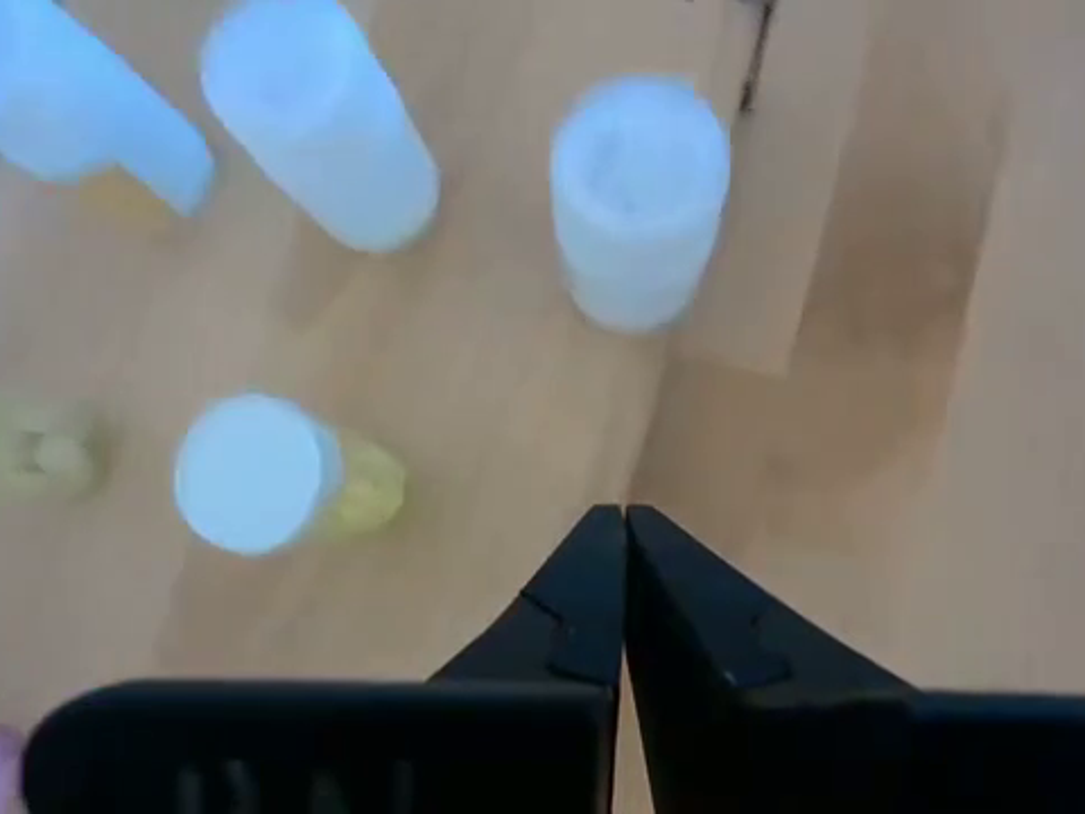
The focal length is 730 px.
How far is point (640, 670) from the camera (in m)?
0.086
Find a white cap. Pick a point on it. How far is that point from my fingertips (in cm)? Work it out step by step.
Where the fingertips would meet: pixel (623, 541), depth: about 11.0 cm
White cap: pixel (261, 460), depth: about 12.4 cm
Ahead = object depth - fingertip depth = 12.4 - 11.0 = 1.4 cm
Right of the fingertips: about -6.0 cm
Down from the fingertips: about -1.1 cm
Straight-line distance = sqrt(ahead^2 + right^2 + down^2) = sqrt(1.4^2 + (-6.0)^2 + (-1.1)^2) = 6.3 cm
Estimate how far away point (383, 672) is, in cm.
17.8
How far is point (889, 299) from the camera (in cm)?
22.4
